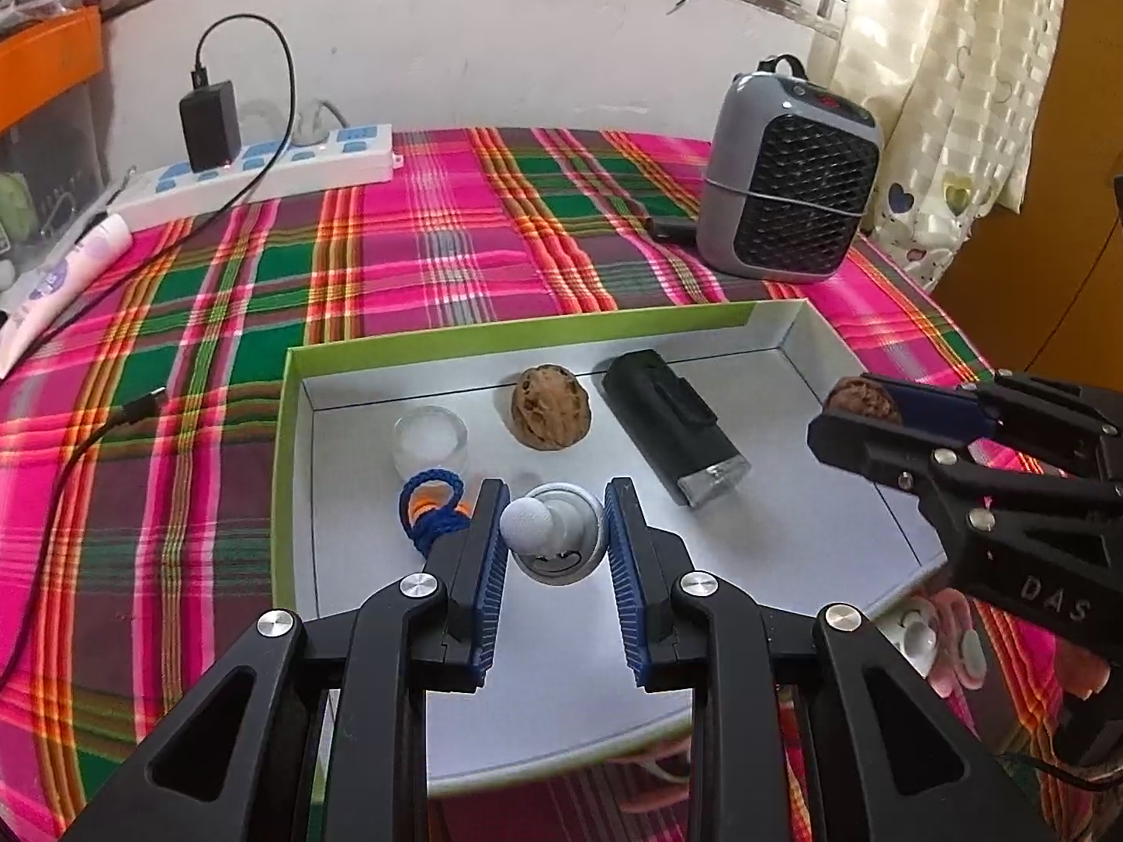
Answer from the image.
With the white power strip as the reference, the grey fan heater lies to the right in the picture.
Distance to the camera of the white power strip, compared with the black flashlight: farther.
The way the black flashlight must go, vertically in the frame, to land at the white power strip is up.
